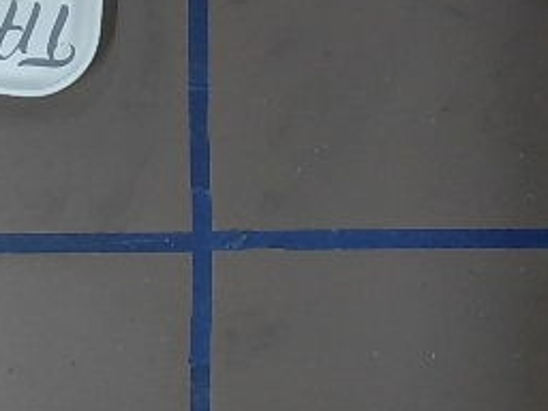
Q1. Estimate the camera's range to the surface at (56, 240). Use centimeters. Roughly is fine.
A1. 49 centimeters from the camera.

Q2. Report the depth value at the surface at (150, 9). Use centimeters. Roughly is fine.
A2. Maybe 49 centimeters.

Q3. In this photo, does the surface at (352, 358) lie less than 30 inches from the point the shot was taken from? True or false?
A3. true

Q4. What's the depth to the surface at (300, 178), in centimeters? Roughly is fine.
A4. I'd estimate 50 centimeters.

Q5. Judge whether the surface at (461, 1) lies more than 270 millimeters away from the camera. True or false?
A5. true

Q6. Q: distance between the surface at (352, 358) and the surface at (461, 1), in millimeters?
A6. Roughly 186 millimeters.

